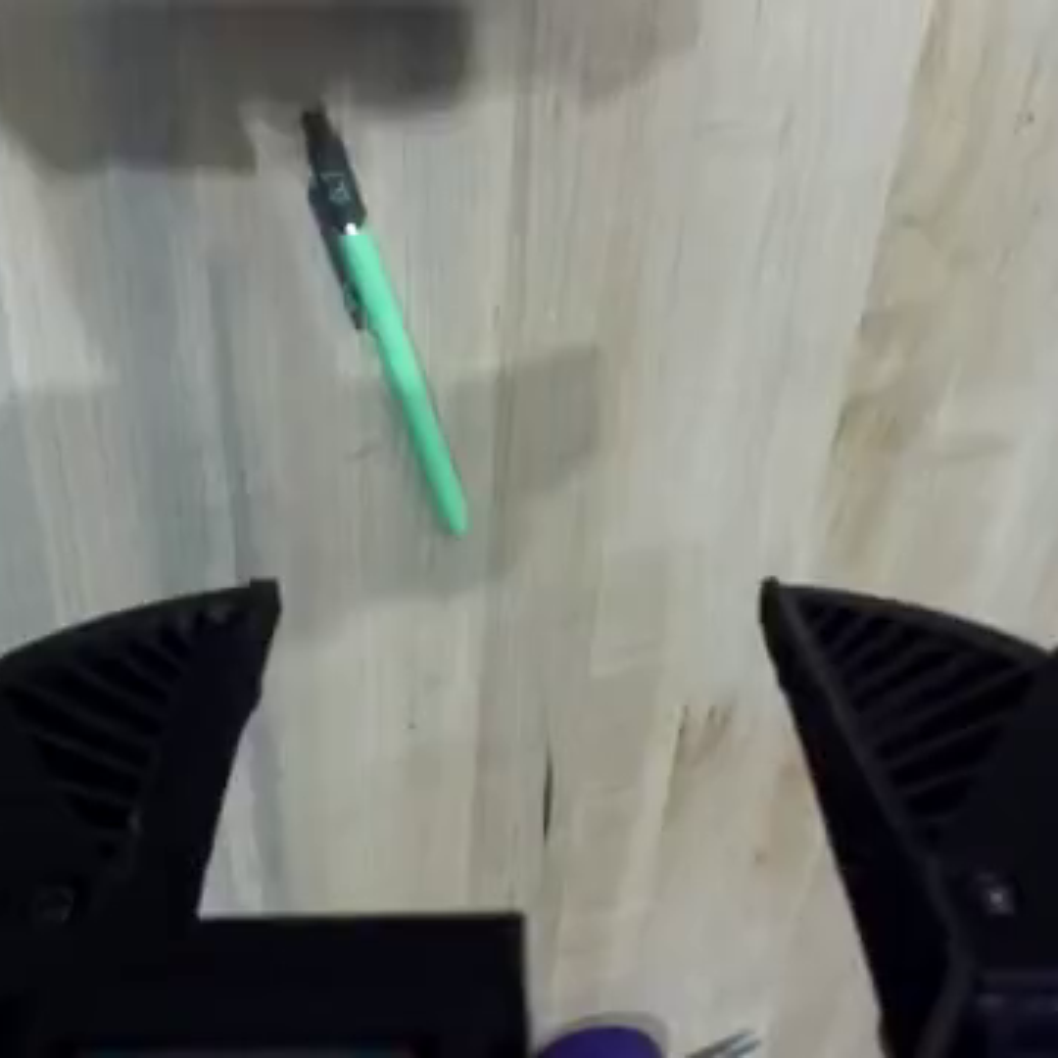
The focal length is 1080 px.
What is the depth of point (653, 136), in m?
0.335
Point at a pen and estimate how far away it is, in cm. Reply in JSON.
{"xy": [395, 371], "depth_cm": 33.7}
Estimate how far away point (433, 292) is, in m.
0.337
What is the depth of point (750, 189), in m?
0.353
